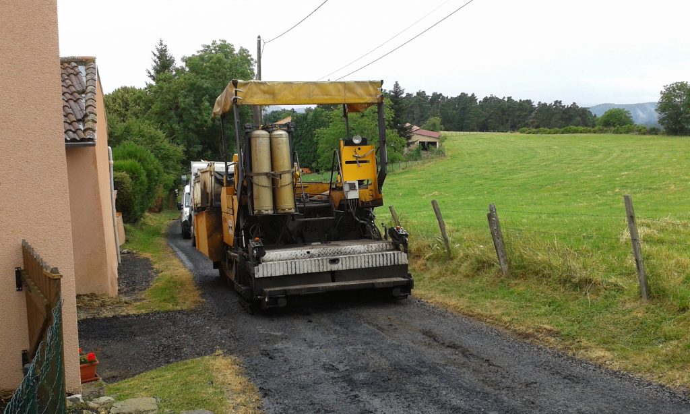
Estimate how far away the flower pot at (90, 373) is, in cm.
662.1
